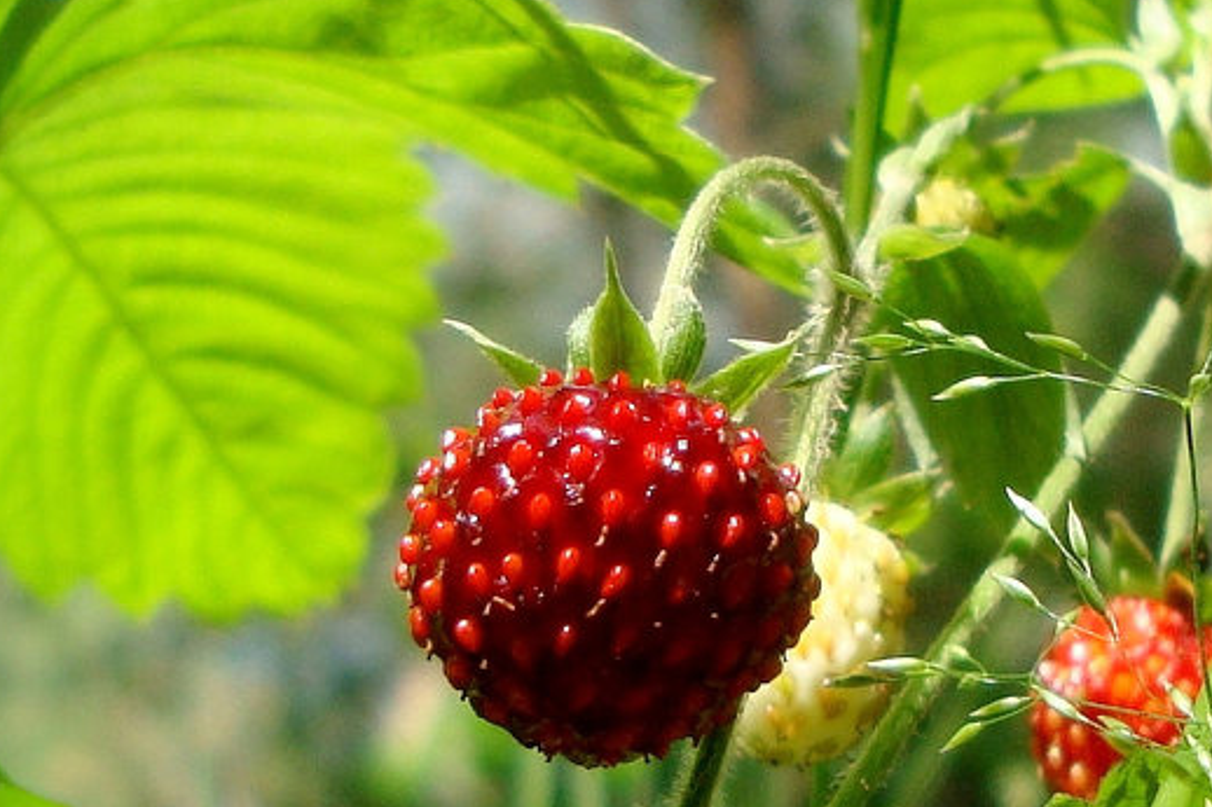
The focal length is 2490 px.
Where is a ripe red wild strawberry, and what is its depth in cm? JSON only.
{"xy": [604, 564], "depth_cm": 8.3}
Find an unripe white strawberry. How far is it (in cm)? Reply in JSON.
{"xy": [831, 646], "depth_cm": 9.1}
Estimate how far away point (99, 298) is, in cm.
13.2
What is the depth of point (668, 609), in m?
0.082
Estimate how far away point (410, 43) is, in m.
0.104
